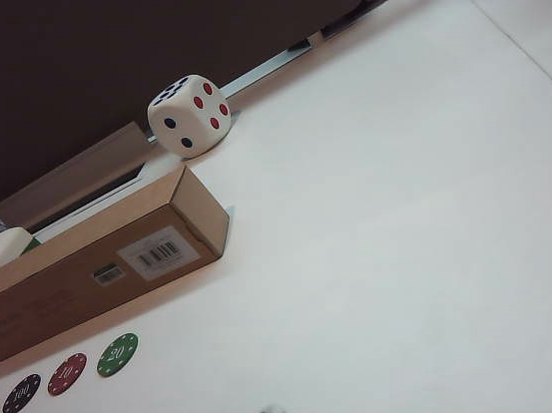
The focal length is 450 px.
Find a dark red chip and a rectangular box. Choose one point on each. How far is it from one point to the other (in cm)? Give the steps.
Dark red chip: pixel (71, 368), depth ≈ 38.8 cm
Rectangular box: pixel (164, 231), depth ≈ 37.5 cm
Difference across the image ≈ 14.2 cm
Depth difference = 38.8 − 37.5 = 1.3 cm
Distance = √(difference across the image² + depth difference²) = √(14.2² + 1.3²) = 14.3 cm
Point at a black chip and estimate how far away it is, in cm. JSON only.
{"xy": [26, 388], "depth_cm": 40.4}
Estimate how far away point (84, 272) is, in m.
0.40
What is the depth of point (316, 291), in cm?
29.8
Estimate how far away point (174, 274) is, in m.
0.40
